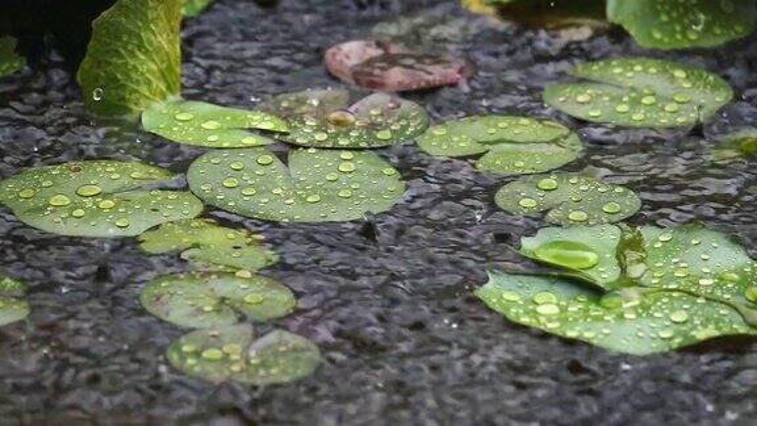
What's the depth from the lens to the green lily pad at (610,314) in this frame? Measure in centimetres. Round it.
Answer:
94 centimetres
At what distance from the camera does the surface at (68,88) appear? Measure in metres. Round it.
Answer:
1.18 metres
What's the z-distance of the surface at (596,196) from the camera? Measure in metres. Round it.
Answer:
1.05 metres
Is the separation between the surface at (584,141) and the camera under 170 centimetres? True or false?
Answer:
true
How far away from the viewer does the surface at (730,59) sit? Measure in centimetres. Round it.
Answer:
124 centimetres
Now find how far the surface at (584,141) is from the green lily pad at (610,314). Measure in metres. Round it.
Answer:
0.22 metres
